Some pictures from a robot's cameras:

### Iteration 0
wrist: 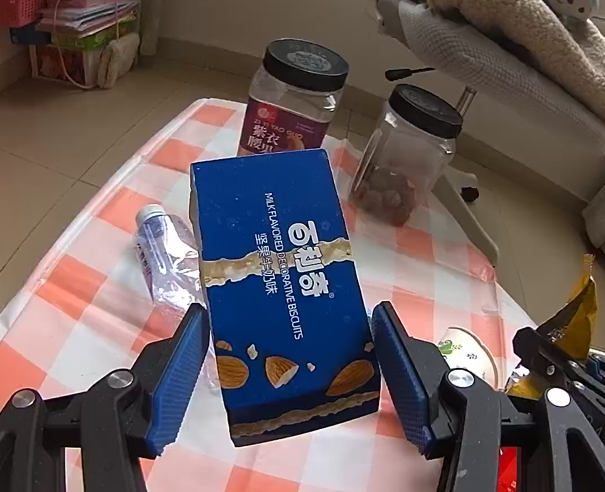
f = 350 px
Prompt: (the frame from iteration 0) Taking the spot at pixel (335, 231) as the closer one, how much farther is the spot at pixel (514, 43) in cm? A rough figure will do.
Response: 26 centimeters

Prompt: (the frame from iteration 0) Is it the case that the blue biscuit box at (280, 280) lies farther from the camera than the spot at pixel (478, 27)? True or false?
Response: False


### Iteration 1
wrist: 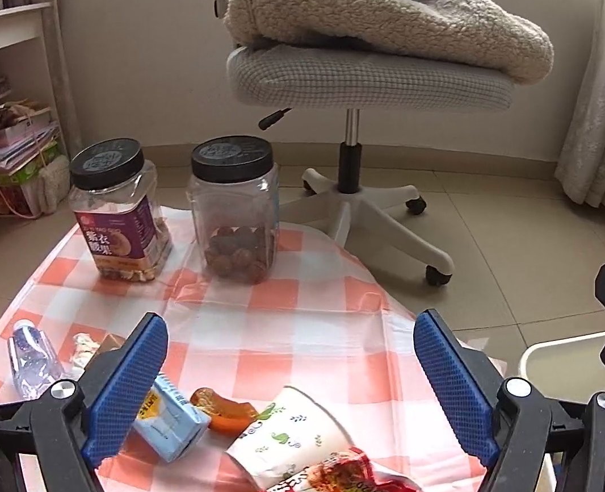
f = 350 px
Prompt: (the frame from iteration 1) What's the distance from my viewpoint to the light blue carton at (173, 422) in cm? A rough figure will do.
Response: 24 centimeters

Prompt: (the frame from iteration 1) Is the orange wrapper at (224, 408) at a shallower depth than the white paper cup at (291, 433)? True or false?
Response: False

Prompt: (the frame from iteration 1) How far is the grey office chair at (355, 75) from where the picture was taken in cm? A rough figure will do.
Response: 39 centimeters

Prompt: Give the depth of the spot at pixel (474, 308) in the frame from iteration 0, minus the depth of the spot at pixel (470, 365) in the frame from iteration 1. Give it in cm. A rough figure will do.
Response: 31 centimeters

